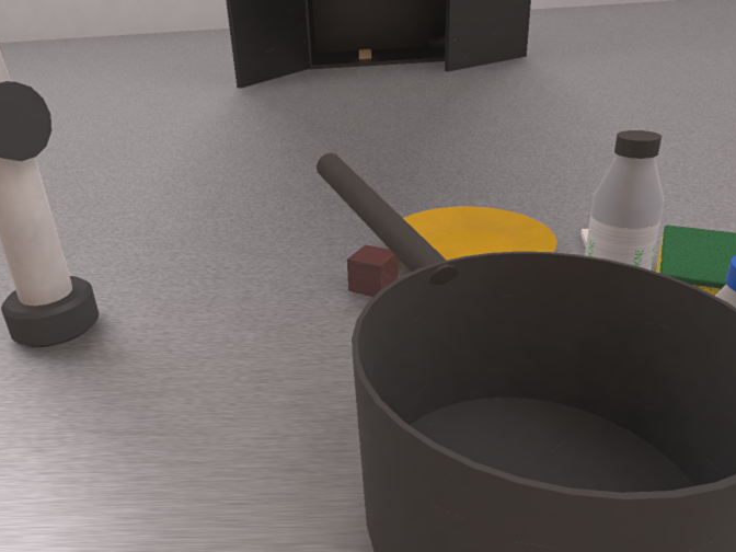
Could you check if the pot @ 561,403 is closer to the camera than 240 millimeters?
nope
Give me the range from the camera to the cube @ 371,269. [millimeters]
566 millimeters
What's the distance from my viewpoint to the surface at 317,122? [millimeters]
1219 millimeters
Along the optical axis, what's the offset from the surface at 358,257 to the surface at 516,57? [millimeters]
1216 millimeters
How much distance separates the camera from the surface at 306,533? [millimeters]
342 millimeters
